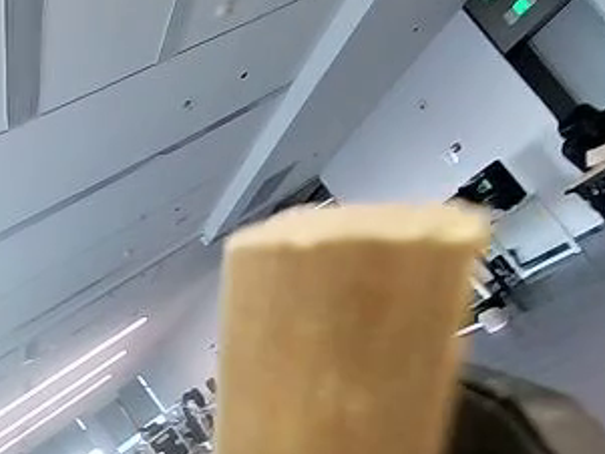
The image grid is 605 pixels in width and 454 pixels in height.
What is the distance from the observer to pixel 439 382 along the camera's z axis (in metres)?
0.070

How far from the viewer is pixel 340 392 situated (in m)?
0.068

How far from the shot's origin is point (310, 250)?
68 millimetres

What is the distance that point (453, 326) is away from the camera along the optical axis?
0.069 meters

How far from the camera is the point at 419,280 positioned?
6.7 cm

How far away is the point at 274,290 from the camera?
0.227ft

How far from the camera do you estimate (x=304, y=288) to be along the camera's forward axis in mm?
68
